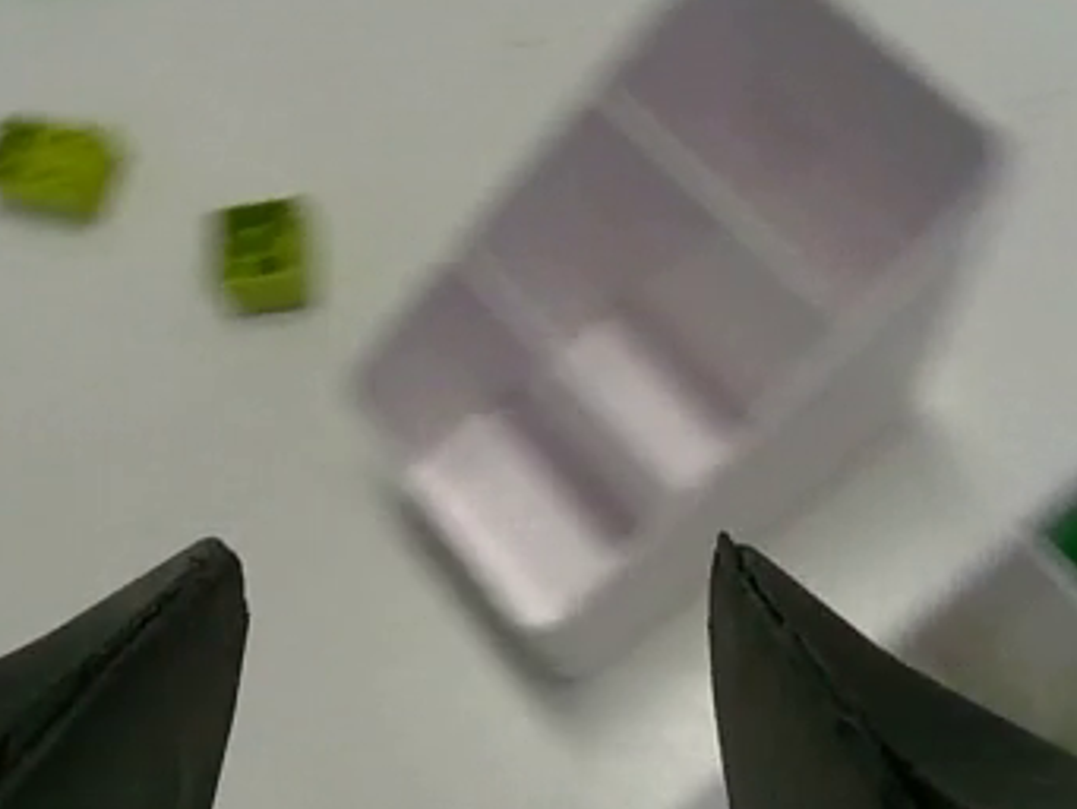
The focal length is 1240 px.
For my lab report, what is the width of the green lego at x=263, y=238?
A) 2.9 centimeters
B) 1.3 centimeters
A

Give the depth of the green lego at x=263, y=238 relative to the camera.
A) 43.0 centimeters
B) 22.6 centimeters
A

